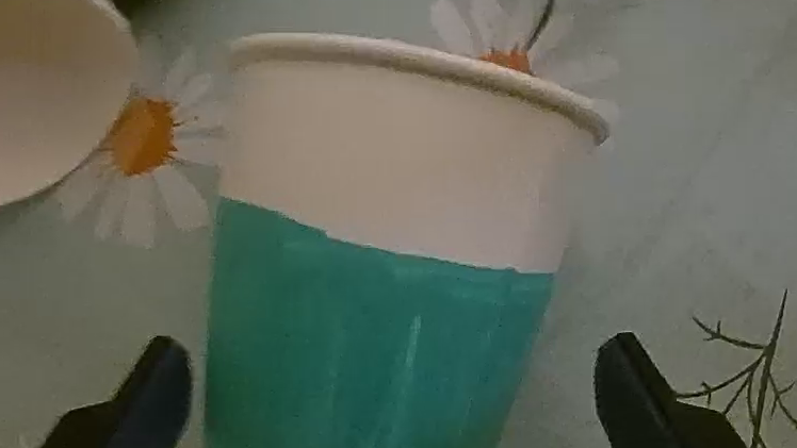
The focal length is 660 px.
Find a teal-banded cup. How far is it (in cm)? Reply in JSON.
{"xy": [392, 192], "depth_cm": 9.4}
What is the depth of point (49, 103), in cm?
16.1
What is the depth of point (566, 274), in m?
0.152
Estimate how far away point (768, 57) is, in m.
0.154
